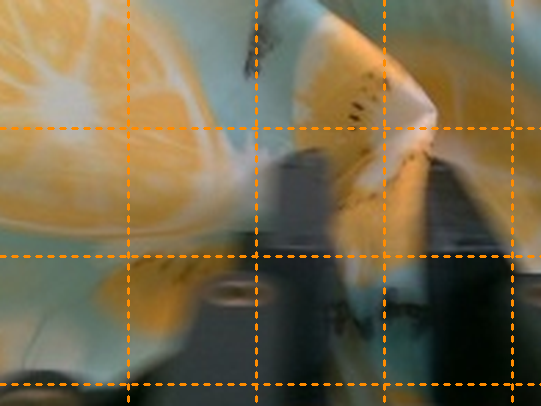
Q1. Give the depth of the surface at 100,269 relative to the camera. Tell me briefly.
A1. 4.5 in.

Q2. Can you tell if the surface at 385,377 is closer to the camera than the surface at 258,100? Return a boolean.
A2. true

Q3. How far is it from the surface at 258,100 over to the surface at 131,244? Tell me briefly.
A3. About 1.4 in.

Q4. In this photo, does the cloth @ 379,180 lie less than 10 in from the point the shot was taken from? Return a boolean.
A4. true

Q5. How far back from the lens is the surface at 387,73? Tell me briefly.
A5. 4.2 in.

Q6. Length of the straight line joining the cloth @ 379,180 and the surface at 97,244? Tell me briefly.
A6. Roughly 2.1 in in a straight line.

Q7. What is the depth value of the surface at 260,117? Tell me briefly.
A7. The surface at 260,117 sits about 4.6 in away.

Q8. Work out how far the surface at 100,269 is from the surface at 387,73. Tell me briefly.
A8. I get 2.5 in.

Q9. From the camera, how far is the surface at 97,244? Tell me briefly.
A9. I'd estimate 4.6 in.

